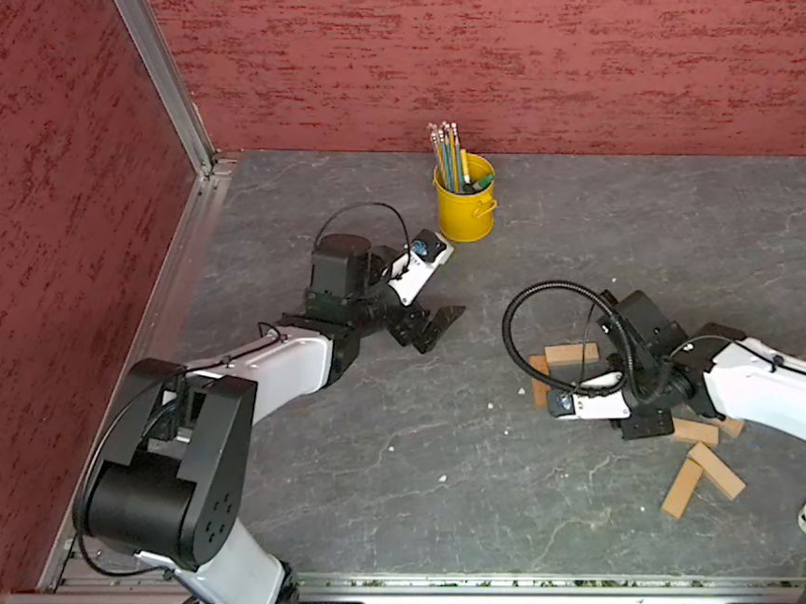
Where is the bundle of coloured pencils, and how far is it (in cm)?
(452, 159), 104.3 cm
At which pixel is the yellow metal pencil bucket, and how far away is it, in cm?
(465, 219), 107.7 cm
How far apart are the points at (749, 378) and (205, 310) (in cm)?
79.6
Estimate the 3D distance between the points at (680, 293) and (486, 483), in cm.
41.8
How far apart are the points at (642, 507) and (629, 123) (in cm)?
64.1
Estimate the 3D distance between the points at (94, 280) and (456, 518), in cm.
59.5
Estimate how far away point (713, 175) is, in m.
1.22
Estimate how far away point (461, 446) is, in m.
0.90
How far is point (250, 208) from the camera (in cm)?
116.1
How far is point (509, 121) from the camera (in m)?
1.21
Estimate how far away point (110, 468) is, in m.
0.47
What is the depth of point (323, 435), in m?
0.91
